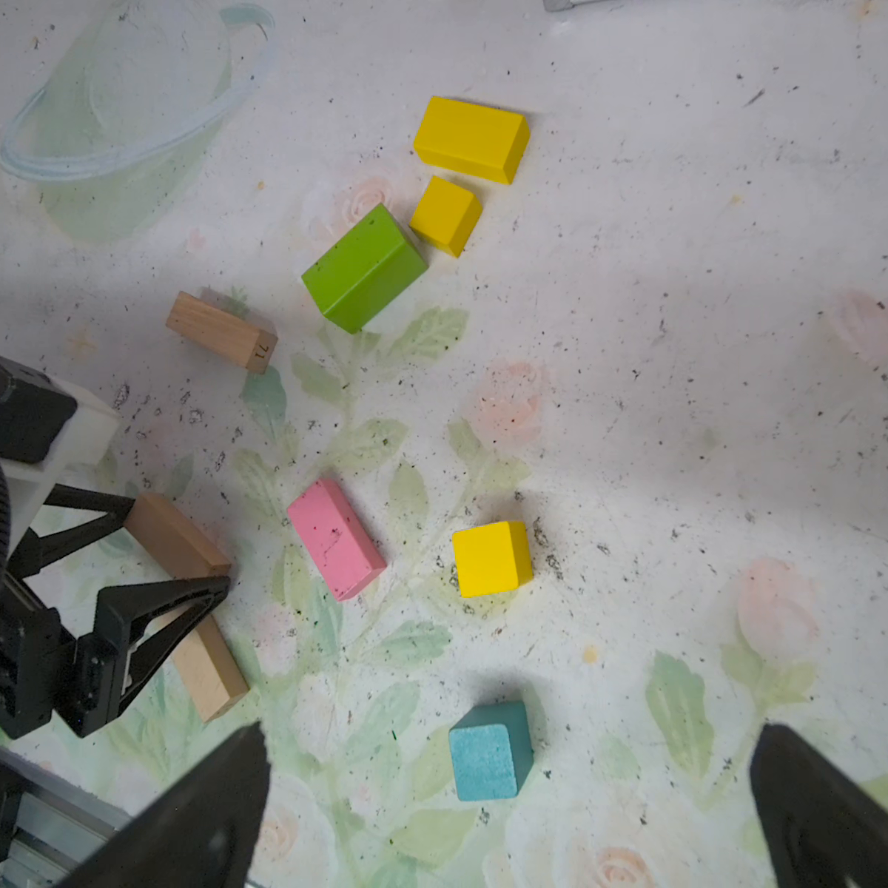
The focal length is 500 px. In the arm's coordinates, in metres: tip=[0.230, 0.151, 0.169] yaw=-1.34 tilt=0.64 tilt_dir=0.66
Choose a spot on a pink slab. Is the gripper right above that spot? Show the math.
Pink slab: pixel (334, 539)
Going straight down, the gripper lands at: (602, 613)
Offset right in the image ≈ -0.144 m
Offset up in the image ≈ 0.034 m
Image right, in the arm's axes = (cos(yaw), sin(yaw)) = (cos(-1.34), sin(-1.34)) = (0.229, -0.973)
Image up, in the arm's axes = (-sin(yaw), cos(yaw)) = (0.973, 0.229)
Move = offset right * image right + offset up * image up = -0.144 * (0.229, -0.973) + 0.034 * (0.973, 0.229) = (0.000, 0.148) m
Target = tip + move = (0.230, 0.151) + (0.000, 0.148) = (0.230, 0.299) m
Length of the move = sqrt(0.000^2 + 0.148^2) = 0.148 m
Lined up (within 0.02 m)? 0.148 >= 0.02, so no
